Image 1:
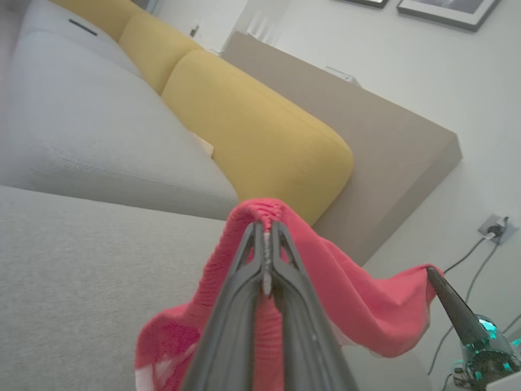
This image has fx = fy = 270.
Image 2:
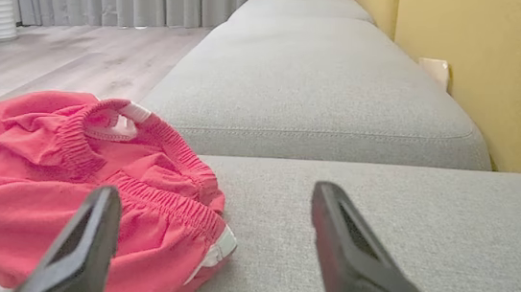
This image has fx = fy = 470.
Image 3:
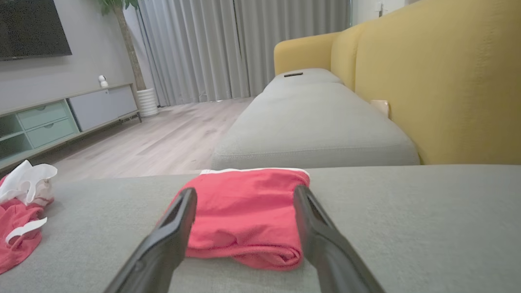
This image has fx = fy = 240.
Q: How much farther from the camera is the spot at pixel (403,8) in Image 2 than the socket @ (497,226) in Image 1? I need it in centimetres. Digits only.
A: 64.8
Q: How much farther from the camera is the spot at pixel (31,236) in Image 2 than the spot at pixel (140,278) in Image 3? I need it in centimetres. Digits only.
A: 19.2
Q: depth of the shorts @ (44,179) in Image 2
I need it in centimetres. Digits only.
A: 28.3
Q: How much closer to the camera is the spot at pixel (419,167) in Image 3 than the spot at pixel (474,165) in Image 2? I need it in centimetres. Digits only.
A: 30.0
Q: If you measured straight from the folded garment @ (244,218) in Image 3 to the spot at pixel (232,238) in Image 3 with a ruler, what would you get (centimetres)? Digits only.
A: 2.8
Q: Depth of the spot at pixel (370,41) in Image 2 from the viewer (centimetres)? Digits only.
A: 120.5
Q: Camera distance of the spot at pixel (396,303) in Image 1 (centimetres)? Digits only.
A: 20.5
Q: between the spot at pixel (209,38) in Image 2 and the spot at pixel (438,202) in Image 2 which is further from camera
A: spot at pixel (209,38) in Image 2
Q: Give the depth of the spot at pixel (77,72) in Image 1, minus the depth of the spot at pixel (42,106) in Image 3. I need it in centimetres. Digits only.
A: -99.8
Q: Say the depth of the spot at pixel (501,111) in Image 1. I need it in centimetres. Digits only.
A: 97.4
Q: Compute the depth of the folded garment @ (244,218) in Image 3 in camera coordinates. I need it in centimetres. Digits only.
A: 24.5
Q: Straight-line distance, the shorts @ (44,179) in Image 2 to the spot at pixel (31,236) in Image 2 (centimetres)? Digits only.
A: 4.4
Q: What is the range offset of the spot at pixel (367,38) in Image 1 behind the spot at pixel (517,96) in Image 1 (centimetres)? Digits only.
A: 46.8
